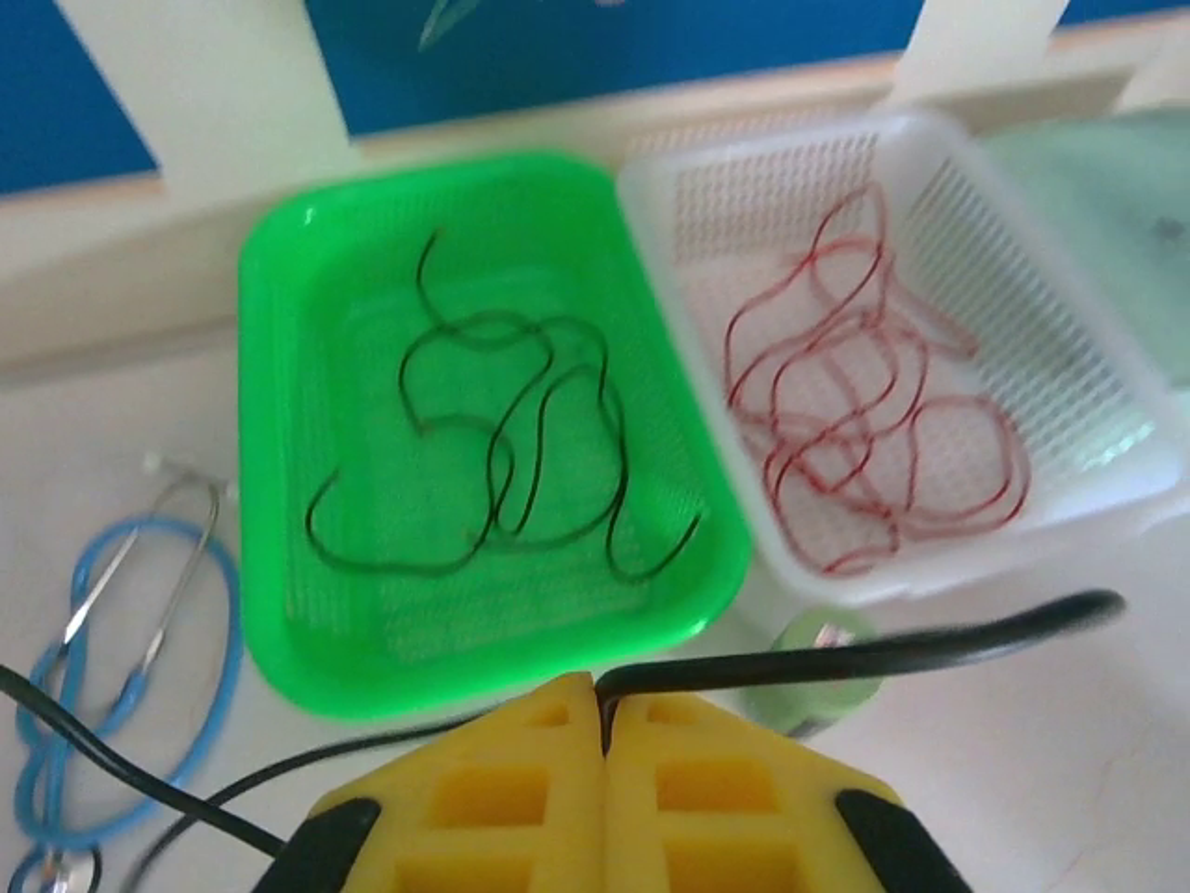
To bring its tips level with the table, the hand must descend fourteen inches.
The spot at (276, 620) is four inches above the table.
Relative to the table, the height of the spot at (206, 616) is zero inches.
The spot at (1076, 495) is one inch above the table.
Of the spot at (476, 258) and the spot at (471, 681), the spot at (471, 681) is higher.
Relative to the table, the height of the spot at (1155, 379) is four inches.
